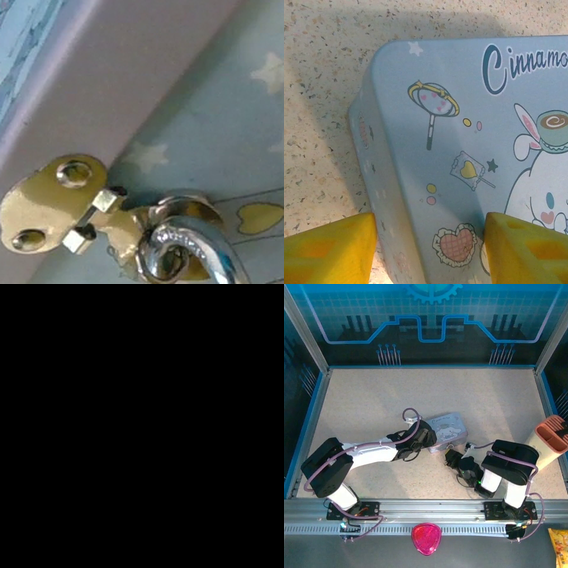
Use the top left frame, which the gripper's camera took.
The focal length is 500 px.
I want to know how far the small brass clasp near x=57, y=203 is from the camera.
3.4 in
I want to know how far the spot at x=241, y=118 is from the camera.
3.2 in
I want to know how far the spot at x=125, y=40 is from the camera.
2.8 in
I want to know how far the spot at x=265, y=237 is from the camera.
4.0 in
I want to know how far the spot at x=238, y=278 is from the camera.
3.3 in
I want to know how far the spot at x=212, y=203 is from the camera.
3.8 in
